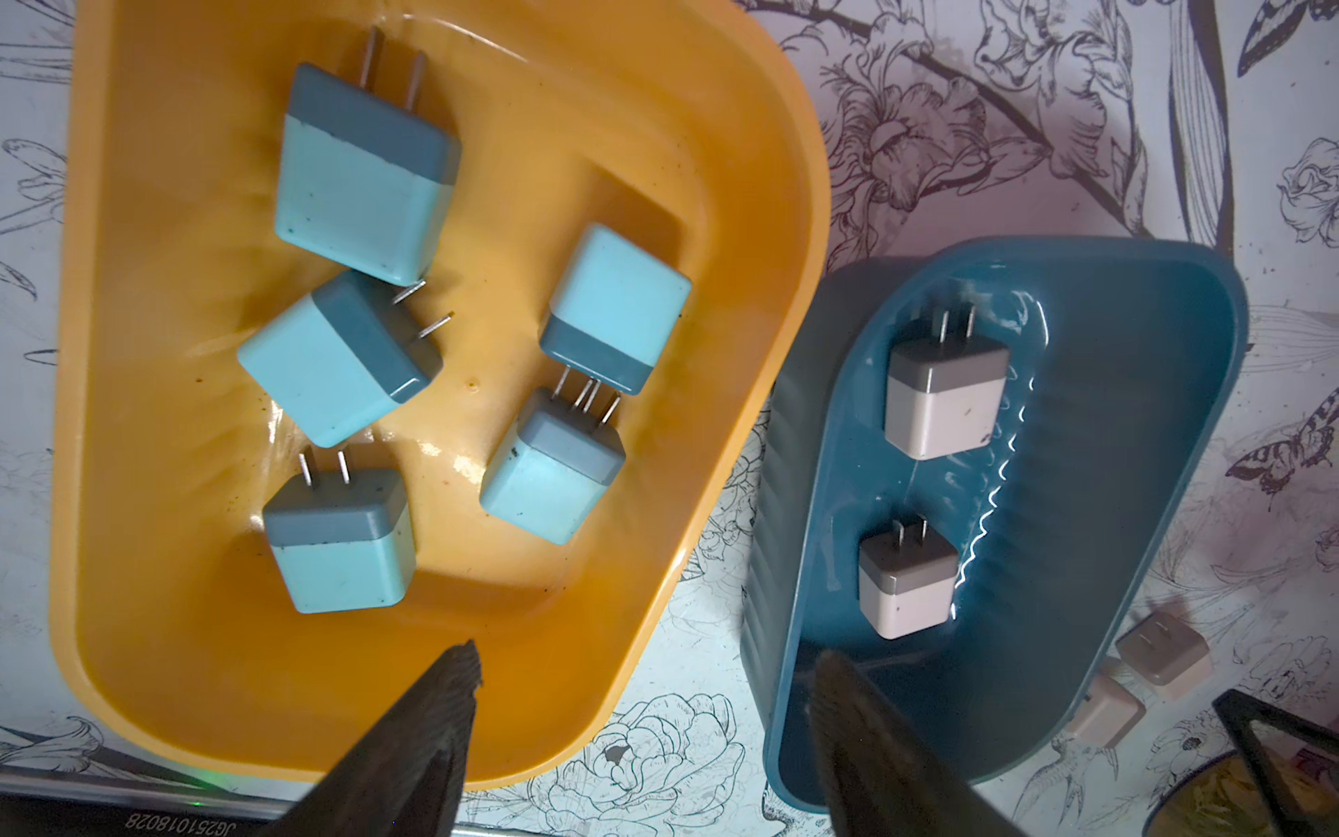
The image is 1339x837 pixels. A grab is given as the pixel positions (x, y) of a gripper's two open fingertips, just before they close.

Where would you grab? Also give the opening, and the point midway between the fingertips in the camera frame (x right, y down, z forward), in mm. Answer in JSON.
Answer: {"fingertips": [[570, 400], [660, 201]], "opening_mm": 79, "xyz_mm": [-15, -38, 181]}

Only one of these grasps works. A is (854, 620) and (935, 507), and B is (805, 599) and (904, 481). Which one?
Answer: A

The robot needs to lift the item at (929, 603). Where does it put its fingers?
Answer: [[848, 621], [942, 508]]

